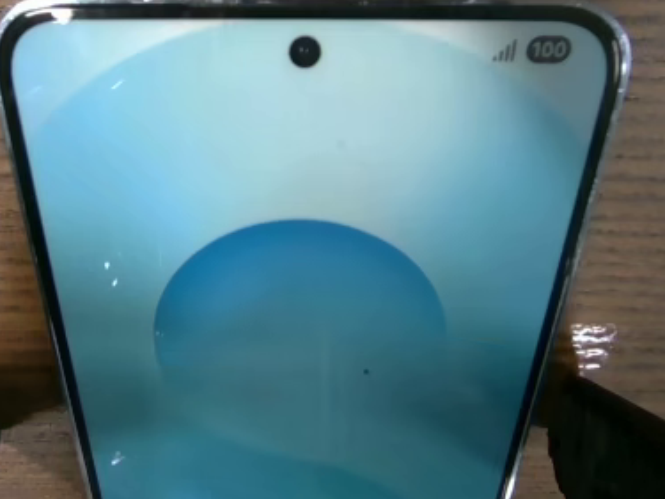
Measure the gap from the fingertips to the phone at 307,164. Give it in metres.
Roughly 0.046 metres

